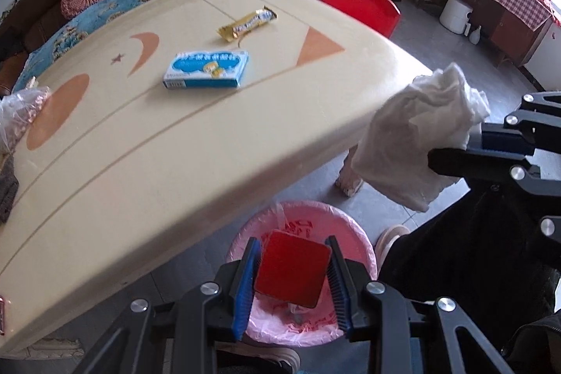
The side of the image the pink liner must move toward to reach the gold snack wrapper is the left.
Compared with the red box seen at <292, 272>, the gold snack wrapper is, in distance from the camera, farther.
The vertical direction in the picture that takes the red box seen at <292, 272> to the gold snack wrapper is up.
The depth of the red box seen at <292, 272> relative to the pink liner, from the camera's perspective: closer.
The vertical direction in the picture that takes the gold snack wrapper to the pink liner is down.
